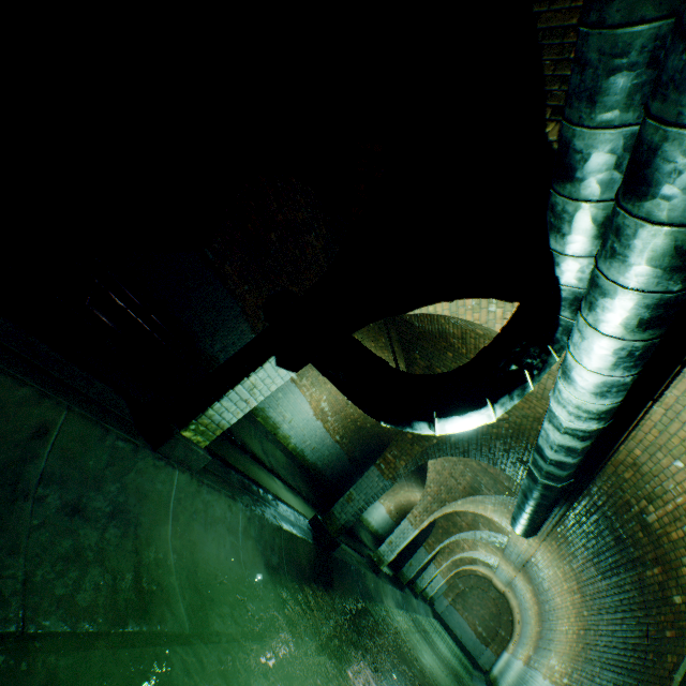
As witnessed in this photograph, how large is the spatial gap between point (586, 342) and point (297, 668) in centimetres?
440

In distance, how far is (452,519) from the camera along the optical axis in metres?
14.9

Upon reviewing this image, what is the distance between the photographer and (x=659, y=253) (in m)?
2.05

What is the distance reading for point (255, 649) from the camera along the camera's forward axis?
327cm

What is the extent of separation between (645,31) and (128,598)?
442 centimetres

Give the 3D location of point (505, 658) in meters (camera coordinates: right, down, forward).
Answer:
(8.96, 17.41, 18.92)

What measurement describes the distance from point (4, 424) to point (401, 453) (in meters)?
6.80

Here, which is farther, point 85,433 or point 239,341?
point 239,341

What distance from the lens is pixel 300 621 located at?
427 cm

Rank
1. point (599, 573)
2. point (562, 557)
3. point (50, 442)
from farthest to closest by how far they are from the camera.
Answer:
point (562, 557)
point (599, 573)
point (50, 442)

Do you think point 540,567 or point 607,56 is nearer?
point 607,56

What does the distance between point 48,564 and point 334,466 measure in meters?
15.2

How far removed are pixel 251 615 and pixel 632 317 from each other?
4204 mm

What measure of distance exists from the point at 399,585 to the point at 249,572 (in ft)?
43.9

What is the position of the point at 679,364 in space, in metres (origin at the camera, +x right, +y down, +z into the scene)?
(3.25, 0.21, 3.32)

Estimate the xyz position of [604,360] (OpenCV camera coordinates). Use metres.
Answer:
(2.19, 0.15, 2.88)

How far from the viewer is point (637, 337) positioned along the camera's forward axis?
257 centimetres

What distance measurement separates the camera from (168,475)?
322cm

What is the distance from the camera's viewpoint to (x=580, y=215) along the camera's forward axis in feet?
8.61

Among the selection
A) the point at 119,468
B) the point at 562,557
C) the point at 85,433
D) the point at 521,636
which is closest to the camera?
the point at 85,433

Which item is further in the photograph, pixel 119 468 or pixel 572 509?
pixel 572 509

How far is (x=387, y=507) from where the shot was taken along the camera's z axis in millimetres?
23781

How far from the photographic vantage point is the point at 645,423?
4.25m
